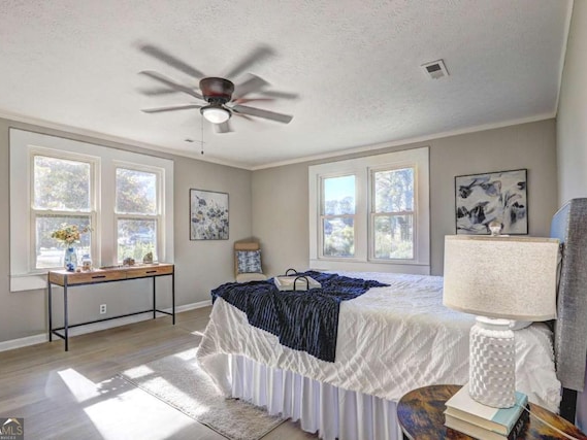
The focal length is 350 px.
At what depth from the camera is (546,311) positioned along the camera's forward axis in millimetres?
1044

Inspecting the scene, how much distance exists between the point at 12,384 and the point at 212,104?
282cm

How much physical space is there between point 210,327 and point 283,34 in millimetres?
2072

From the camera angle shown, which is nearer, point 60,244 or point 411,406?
point 411,406

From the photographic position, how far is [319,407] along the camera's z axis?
213 cm

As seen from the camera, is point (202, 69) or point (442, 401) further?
point (202, 69)

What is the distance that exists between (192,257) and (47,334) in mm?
2118

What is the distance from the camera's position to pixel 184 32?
2167mm

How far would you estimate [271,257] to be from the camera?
6.26 meters

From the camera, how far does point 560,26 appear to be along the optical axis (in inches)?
85.5

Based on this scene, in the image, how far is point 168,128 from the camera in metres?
4.17

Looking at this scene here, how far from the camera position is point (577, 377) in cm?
130

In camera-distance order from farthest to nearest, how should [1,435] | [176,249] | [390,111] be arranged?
[176,249]
[390,111]
[1,435]

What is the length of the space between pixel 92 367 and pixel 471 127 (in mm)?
4867

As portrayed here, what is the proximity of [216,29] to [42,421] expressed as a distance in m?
2.80

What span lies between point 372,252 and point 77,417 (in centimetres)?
394

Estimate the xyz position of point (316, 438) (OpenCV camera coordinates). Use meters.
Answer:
(0.14, 1.33, 2.11)

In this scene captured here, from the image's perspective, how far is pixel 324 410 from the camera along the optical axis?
209 centimetres

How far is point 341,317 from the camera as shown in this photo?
2028mm

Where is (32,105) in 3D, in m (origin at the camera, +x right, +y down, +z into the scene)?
(-2.60, -1.14, 3.40)

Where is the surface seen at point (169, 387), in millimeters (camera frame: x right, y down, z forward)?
(-993, 1348, 2749)

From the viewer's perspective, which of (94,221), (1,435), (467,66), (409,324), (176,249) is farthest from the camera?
(176,249)

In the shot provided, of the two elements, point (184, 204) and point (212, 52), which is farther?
point (184, 204)
